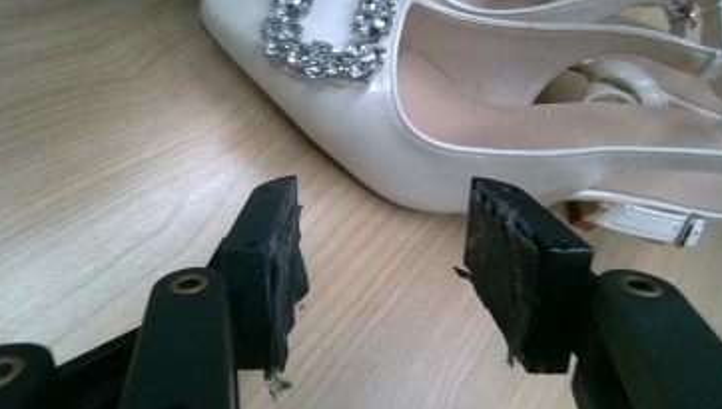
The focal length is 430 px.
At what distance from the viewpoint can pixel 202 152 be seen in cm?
15.4

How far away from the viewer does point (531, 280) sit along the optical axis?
7.9 cm

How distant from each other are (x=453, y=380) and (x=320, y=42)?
0.133 m

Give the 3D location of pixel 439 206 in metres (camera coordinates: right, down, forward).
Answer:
(0.031, 0.001, 0.176)

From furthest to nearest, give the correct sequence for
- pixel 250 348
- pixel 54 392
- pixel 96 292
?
pixel 96 292 > pixel 250 348 > pixel 54 392

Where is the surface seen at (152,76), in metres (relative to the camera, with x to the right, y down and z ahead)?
(-0.076, -0.047, 0.155)

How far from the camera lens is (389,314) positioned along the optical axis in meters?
0.165

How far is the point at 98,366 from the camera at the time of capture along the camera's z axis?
6.3 centimetres

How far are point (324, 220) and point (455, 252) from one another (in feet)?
0.202

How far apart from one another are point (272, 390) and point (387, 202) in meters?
0.085

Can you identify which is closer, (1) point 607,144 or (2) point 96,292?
(2) point 96,292

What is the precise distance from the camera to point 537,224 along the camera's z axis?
0.083m

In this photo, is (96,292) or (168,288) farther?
(96,292)

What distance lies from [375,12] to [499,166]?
6.9 cm

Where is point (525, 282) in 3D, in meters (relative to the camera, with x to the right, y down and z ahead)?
(0.030, 0.014, 0.082)

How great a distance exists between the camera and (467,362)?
0.568 ft

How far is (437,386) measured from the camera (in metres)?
0.164

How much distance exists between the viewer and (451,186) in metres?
0.166

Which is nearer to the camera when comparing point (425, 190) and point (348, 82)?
point (348, 82)

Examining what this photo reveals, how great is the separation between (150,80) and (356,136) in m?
0.078

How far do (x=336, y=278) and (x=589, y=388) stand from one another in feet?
0.326

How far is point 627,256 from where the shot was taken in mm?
242

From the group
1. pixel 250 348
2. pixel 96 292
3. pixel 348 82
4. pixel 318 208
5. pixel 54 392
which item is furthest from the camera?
pixel 318 208
